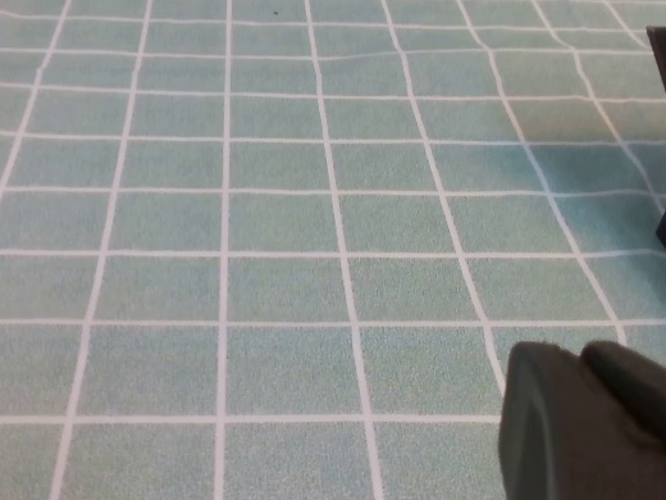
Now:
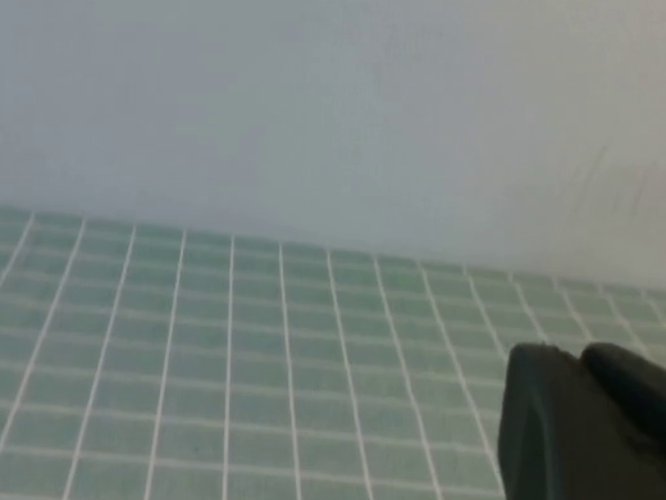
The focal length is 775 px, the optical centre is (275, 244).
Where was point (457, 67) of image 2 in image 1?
out of view
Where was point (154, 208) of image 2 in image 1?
out of view
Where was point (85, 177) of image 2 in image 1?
out of view
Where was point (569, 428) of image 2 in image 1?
on the gripper
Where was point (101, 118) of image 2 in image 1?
out of view
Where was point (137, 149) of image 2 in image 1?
out of view
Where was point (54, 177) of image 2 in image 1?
out of view
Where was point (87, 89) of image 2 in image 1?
out of view
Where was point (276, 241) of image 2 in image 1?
out of view
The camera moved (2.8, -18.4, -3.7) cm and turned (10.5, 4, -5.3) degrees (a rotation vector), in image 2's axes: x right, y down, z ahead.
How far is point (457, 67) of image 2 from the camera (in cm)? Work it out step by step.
Same point in image 1: out of view, so can't triangulate
Estimated depth ≈ 61.0 cm
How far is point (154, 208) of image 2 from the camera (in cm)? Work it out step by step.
Same point in image 1: out of view, so can't triangulate
Estimated depth ≈ 67.3 cm
